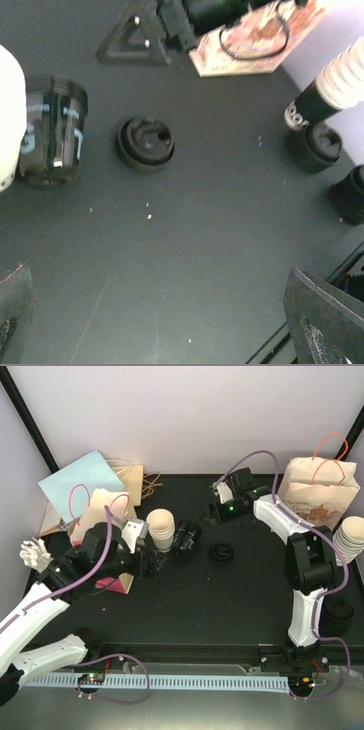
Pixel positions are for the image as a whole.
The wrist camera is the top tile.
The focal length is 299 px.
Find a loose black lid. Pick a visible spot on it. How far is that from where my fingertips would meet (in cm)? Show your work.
Where the fingertips would meet: at (160, 286), depth ≈ 9.6 cm
Loose black lid: at (146, 143), depth ≈ 41.9 cm
Ahead = object depth - fingertip depth = 41.9 - 9.6 = 32.3 cm
Right of the fingertips ≈ -1.7 cm
Down from the fingertips ≈ -9.0 cm
Total distance = sqrt(ahead^2 + right^2 + down^2) = sqrt(32.3^2 + (-1.7)^2 + (-9.0)^2) = 33.6 cm
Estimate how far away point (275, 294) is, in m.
0.43
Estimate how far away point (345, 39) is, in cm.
60.6
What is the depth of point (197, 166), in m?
0.47
